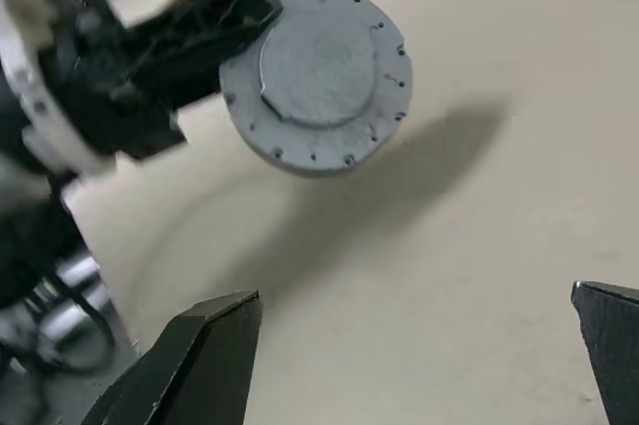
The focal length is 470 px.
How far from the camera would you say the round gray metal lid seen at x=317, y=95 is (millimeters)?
I'd estimate 205 millimeters.
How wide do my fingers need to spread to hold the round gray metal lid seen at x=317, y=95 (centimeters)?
It's about 7 centimeters across.
